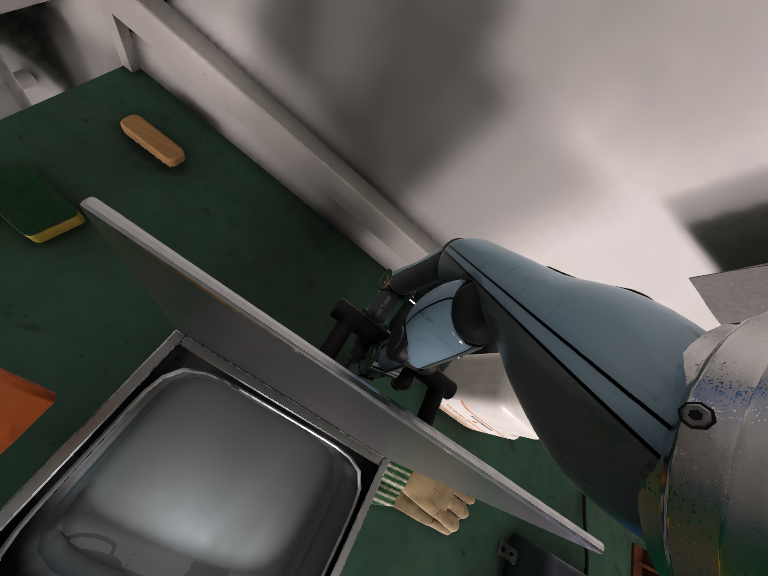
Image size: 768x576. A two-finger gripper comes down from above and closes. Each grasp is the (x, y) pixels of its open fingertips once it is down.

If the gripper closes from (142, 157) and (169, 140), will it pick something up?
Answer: Yes

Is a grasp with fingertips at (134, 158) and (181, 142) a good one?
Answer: Yes

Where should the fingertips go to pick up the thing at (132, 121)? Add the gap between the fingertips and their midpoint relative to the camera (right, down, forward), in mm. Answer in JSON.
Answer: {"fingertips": [[140, 164], [168, 132]], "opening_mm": 83, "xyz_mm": [-404, -247, 495]}

